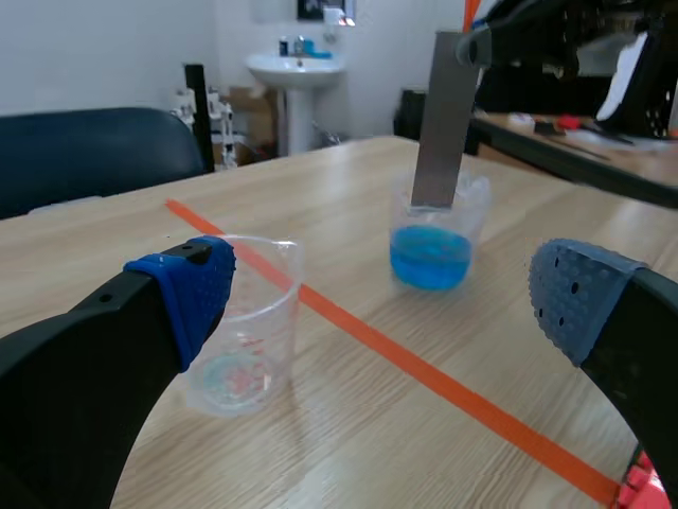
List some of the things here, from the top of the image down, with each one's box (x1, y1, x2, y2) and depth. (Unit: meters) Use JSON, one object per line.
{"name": "white pedestal sink", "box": [246, 54, 344, 155], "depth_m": 2.396}
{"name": "cardboard box", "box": [221, 87, 278, 147], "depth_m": 2.581}
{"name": "dark blue chair", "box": [0, 108, 206, 220], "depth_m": 0.599}
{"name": "clear plastic cup", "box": [390, 171, 492, 291], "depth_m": 0.362}
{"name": "orange tape strip", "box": [166, 199, 619, 505], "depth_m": 0.247}
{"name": "clear plastic cup", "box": [186, 235, 303, 417], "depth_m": 0.228}

